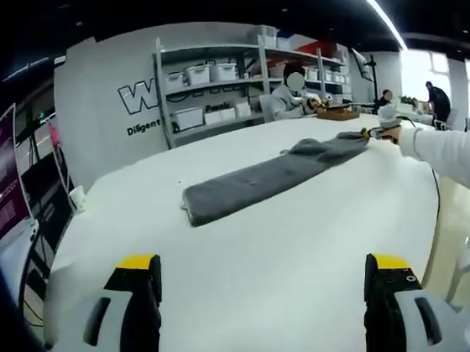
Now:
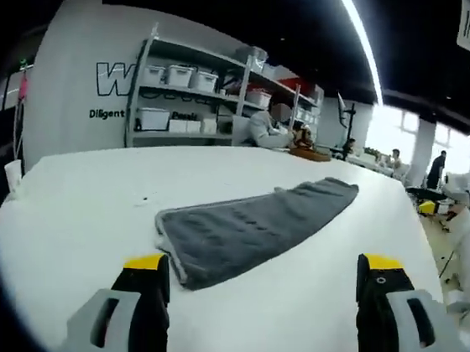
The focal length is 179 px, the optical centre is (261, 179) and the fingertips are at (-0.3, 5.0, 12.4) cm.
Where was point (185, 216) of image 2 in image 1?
[201, 186]
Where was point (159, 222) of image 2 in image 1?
[184, 194]
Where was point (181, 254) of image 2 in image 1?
[193, 208]
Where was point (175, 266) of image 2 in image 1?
[189, 216]
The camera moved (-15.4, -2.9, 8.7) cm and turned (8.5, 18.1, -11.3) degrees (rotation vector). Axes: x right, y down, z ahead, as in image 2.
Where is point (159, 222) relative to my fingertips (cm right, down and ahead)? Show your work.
In image 1: (184, 194)
Lens distortion: too large to triangulate
Estimated depth ≈ 23.9 cm
Right of the camera ≈ -15.9 cm
Down from the camera ≈ 6.7 cm
Offset = (right, down, depth) − fingertips = (-15.9, 6.7, 23.9) − (-0.3, 5.0, 12.4) = (-15.6, 1.7, 11.5) cm
Between the fingers? no
